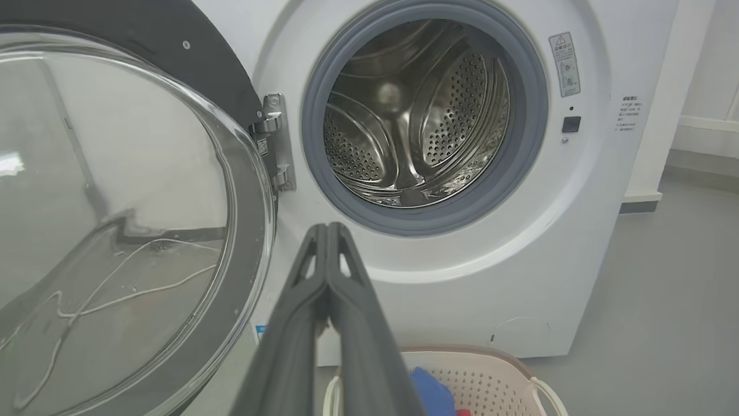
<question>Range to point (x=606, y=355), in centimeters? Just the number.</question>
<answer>70.2</answer>
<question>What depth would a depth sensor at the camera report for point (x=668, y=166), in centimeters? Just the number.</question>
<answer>144.4</answer>
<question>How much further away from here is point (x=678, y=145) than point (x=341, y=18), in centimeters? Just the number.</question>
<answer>114.9</answer>
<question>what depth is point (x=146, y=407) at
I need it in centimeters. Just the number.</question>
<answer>25.9</answer>
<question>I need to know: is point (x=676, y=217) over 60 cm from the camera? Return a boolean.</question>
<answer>true</answer>
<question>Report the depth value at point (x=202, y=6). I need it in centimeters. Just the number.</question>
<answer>37.5</answer>
